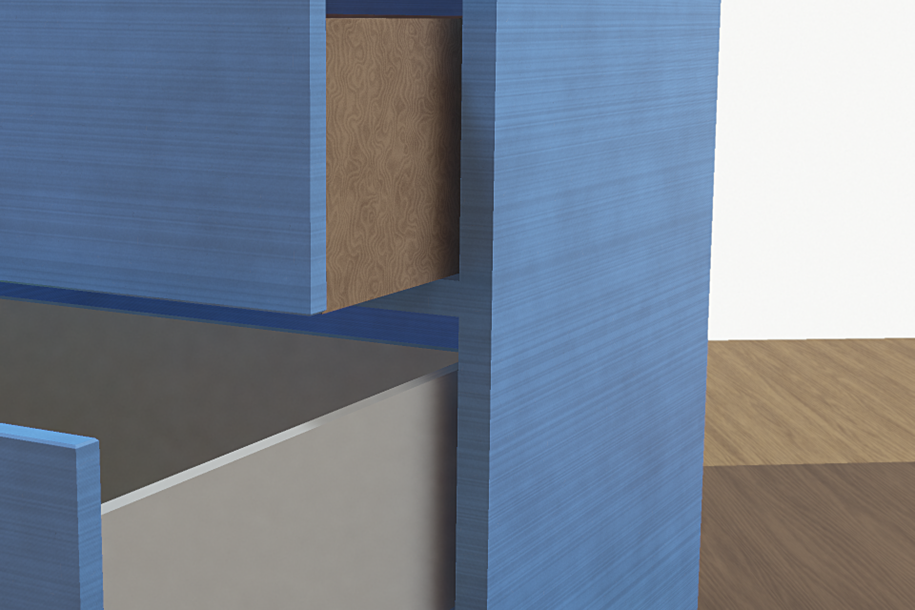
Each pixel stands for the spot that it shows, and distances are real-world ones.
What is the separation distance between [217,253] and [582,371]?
0.831ft

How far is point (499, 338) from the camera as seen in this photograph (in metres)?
0.782

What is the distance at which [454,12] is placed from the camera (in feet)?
3.635

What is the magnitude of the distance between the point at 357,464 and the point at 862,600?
768 millimetres

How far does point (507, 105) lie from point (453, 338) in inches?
15.64

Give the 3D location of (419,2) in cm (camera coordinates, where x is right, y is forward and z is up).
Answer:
(-2.5, 111.8, 20.3)

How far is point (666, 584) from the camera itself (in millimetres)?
1033

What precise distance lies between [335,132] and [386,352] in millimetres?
205

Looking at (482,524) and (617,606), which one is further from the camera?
(617,606)

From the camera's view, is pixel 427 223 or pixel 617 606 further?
pixel 617 606

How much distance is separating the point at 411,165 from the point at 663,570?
1.272 feet

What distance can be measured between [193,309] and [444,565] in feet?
1.593

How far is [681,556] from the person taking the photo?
105.3cm

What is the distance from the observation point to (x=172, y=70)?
2.270 ft

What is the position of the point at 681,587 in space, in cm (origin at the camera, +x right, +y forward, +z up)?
(14.2, 105.9, -18.0)

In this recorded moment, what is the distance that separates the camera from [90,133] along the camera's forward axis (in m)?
0.717

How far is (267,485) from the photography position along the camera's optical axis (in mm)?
665

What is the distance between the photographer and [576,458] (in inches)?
34.68

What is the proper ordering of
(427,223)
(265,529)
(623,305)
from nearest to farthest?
(265,529) → (427,223) → (623,305)

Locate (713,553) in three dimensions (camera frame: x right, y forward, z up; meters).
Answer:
(0.229, 1.490, -0.222)

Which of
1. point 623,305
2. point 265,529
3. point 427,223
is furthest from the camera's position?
point 623,305

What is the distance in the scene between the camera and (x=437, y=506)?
31.59 inches

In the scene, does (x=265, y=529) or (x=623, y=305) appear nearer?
(x=265, y=529)
